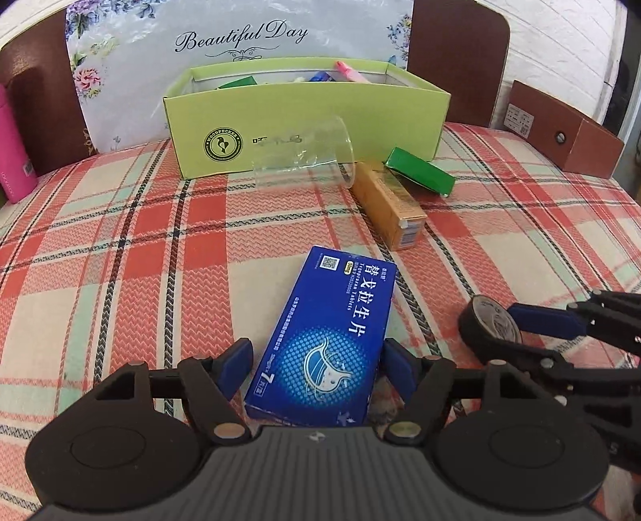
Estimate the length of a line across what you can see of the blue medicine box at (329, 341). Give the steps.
Physical size ≈ 5.3 cm
Edges: (275, 328), (380, 354)
Apparent size = √((380 − 275)² + (354 − 328)²) = 108 px
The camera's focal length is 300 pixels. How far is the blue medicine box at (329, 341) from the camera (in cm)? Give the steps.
Distance from the camera = focal length × physical size ÷ apparent size = 300 × 5.3 ÷ 108 = 14.7 cm
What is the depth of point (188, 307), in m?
0.176
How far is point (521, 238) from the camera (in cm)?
24.4
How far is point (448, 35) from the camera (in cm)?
32.2
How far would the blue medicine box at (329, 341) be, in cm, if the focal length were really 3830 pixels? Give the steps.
Distance from the camera = focal length × physical size ÷ apparent size = 3830 × 5.3 ÷ 108 = 188.0 cm
